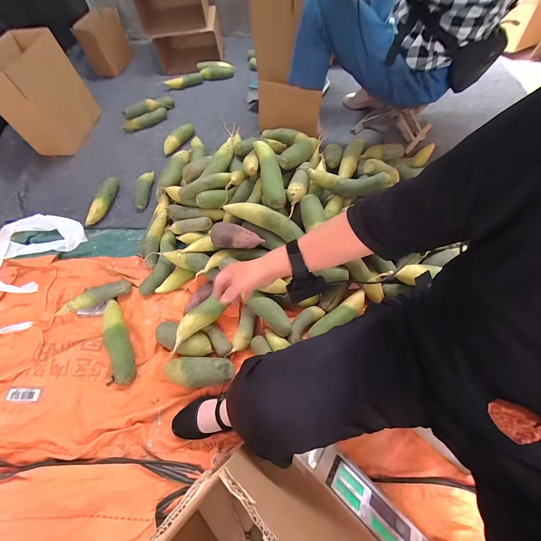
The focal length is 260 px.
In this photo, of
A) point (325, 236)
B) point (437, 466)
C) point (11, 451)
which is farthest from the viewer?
point (11, 451)

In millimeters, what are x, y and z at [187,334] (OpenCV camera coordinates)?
(-222, 170, 689)

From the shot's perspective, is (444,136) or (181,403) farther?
(444,136)

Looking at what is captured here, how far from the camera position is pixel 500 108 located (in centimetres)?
131.2

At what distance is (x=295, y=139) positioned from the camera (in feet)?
3.504

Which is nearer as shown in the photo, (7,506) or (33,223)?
(7,506)

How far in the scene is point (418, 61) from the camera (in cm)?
75.5

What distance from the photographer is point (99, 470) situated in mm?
615

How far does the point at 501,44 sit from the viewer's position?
0.774 meters

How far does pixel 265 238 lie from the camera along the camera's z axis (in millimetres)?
794

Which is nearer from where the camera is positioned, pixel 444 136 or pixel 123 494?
pixel 123 494

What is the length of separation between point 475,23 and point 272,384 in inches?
40.92

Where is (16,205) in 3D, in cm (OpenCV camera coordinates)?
(-107.7, -27.7, 109.9)

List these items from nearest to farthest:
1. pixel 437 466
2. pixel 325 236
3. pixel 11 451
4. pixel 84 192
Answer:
pixel 325 236 → pixel 437 466 → pixel 11 451 → pixel 84 192

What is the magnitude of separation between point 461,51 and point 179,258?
1.030m

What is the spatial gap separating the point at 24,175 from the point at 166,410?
4.135ft

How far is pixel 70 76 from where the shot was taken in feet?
4.232

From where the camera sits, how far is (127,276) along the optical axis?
0.904 meters

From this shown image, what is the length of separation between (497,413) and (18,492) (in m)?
0.944

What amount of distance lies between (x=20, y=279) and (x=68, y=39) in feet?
5.523

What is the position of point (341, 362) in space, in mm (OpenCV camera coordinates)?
(98, 126, 357)

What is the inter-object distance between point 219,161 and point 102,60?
151.9 cm

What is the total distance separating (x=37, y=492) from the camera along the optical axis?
0.591 meters
